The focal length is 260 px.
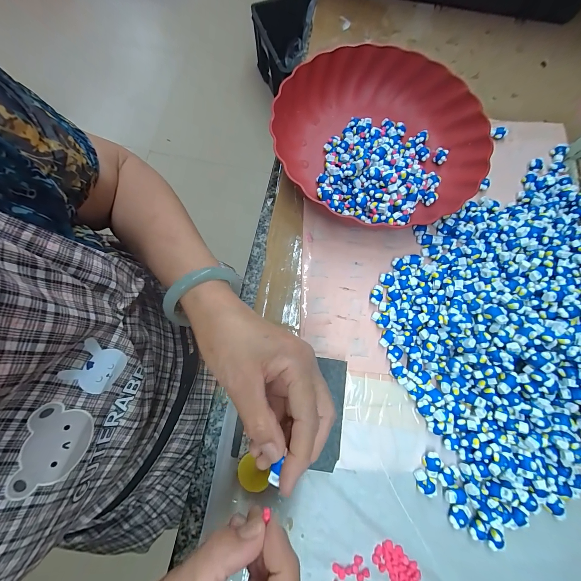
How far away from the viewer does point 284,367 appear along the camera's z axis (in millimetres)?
171

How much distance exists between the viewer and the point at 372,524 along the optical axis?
24.0 centimetres

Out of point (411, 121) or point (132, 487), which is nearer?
point (132, 487)

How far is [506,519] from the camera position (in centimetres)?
23.8

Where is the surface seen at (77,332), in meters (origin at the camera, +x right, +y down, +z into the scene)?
(-0.135, 0.026, 0.166)

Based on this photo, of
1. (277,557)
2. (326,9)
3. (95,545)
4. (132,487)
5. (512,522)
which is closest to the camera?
(277,557)

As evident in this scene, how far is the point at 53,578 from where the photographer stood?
0.318 m

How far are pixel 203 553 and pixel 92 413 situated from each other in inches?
4.64

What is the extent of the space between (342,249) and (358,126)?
167 mm

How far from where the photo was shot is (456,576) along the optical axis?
0.762ft

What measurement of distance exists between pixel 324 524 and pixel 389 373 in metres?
0.150

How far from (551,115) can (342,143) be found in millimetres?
357

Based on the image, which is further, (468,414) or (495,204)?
(495,204)

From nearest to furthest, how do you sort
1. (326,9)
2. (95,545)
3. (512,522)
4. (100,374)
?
(100,374), (512,522), (95,545), (326,9)

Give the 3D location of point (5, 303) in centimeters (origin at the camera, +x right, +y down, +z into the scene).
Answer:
(-14.1, 0.7, 13.0)

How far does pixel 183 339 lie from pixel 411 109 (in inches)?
17.15

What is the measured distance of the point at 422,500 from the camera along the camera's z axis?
244 millimetres

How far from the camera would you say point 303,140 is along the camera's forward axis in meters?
0.341

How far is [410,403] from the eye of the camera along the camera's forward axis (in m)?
0.268

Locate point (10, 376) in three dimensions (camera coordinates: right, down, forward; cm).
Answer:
(-14.1, 4.3, 13.3)

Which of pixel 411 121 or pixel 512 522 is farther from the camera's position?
pixel 411 121

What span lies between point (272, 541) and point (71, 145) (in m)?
0.292

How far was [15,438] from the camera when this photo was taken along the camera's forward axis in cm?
15.5
